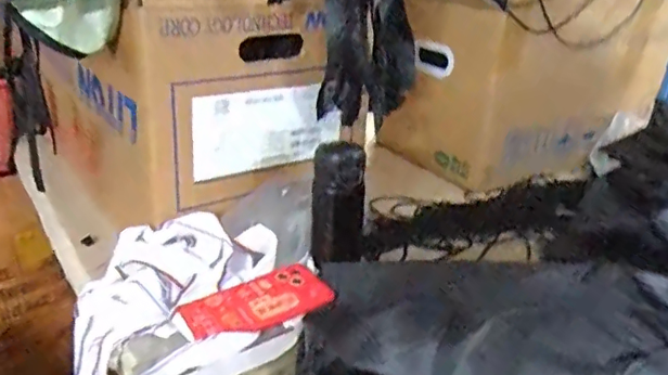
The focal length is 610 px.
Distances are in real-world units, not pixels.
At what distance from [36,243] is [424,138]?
29.91 inches

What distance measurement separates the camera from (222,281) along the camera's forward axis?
0.67m

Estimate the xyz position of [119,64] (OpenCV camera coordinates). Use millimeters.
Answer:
(-240, -138, 679)

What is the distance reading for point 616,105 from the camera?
1.04 metres

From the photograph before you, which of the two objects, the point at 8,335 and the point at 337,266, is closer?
the point at 337,266

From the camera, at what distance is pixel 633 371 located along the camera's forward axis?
0.56 metres

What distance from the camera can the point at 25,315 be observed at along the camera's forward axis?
1.21 meters

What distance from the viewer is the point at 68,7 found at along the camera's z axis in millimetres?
591

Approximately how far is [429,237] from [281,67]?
1.033 feet

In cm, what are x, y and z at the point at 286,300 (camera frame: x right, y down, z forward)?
(-5.2, 12.5, 66.6)

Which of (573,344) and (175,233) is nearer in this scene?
(573,344)

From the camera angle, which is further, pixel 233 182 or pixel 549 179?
pixel 549 179

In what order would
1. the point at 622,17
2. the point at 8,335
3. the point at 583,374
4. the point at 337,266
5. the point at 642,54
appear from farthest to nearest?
the point at 8,335, the point at 642,54, the point at 622,17, the point at 337,266, the point at 583,374

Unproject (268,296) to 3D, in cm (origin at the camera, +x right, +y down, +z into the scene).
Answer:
(-7.2, 12.0, 66.9)

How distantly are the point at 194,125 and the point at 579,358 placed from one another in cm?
46.6

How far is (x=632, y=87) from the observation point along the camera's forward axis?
1.03 meters

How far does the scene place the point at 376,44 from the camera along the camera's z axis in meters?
0.76

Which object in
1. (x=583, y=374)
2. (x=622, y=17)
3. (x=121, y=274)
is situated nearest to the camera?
(x=583, y=374)

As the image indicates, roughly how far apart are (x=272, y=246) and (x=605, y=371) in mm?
369

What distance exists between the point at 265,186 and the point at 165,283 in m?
0.18

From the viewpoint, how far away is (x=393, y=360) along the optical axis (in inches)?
22.08

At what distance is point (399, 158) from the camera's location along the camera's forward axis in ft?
3.49

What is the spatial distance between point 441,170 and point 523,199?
14.2 cm
